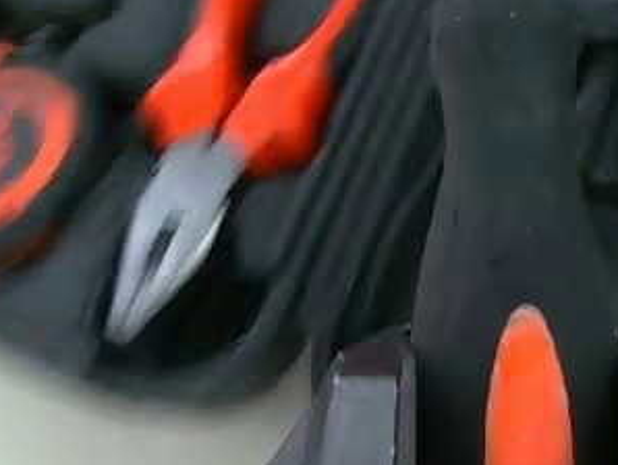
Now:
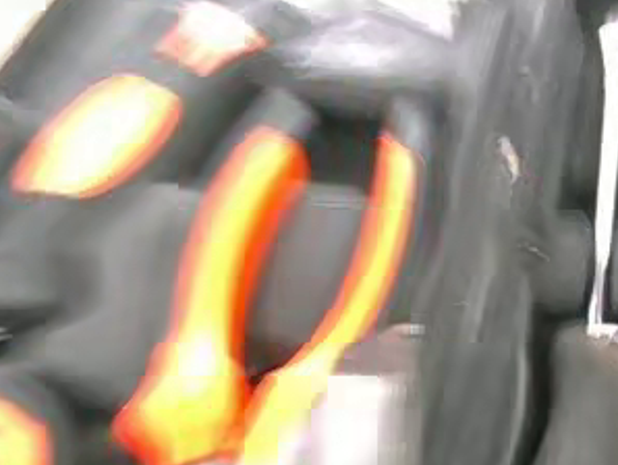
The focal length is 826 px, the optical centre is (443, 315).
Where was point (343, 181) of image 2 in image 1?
out of view
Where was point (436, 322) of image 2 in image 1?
[400, 36]
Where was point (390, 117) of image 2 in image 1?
out of view
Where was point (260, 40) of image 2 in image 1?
out of view
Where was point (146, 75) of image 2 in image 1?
out of view
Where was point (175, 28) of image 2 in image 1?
out of view
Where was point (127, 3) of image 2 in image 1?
out of view
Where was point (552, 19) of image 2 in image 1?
out of view
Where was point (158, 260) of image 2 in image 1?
out of view
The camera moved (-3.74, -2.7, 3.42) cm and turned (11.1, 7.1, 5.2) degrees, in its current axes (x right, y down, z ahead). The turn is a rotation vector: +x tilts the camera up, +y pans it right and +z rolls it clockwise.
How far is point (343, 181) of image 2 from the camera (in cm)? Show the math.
Match in image 1: out of view, so can't triangulate
Depth by eye ≈ 20.4 cm
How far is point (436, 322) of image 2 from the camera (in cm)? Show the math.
Match in image 1: (400, 36)
Lens distortion: small
With the camera's turn undone = (400, 36) rotated by (-11.1, -7.1, -5.2) degrees = (283, 212)
Parallax in x = 283 - 436 = -153 px
Pixels from centre = 283 - 443 = -160 px
Depth = (focal length · move right - pixels from centre · move ahead) / parallax = (826 · (-3.74) - (-160) · 3.42) / (-153) = (-3089.24 - (-547.2)) / (-153) = -2542.04 / (-153) = 16.6 cm
